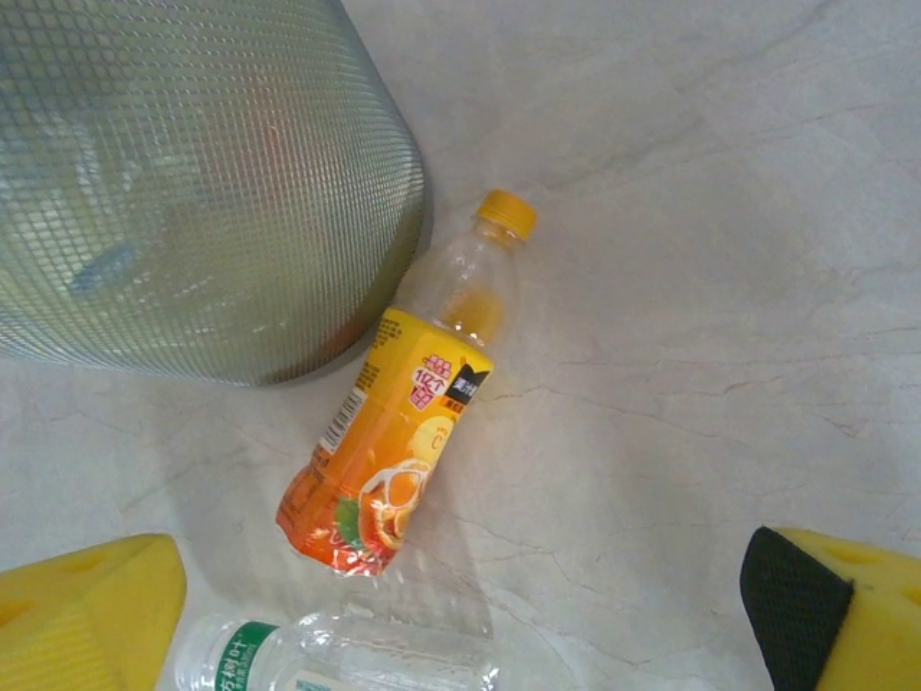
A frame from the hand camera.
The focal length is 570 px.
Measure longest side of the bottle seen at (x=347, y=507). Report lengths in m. ~0.203 m
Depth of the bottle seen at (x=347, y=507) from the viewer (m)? ~0.263 m
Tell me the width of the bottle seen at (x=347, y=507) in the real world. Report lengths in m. ~0.056 m
